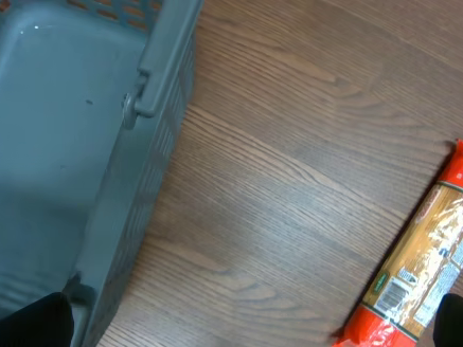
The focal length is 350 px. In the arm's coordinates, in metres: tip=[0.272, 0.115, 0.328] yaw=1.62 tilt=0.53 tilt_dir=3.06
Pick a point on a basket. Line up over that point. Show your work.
Basket: pixel (50, 80)
Going straight down, the gripper lands at: (226, 236)
Gap right in the picture ≈ -0.217 m
Gap up in the picture ≈ 0.186 m
Picture right, in the arm's axes = (cos(yaw), sin(yaw)) = (cos(1.62), sin(1.62)) = (-0.049, 0.999)
Picture up, in the arm's axes = (-sin(yaw), cos(yaw)) = (-0.999, -0.049)
Move = gap right × picture right + gap up × picture up = -0.217 × (-0.049, 0.999) + 0.186 × (-0.999, -0.049) = (-0.175, -0.226) m
New position = tip + move = (0.272, 0.115) + (-0.175, -0.226) = (0.097, -0.111) m
Distance to move = √((-0.175)² + (-0.226)²) = 0.286 m
Lined up before moving (within 0.02 m)? 0.286 ≥ 0.02, so no
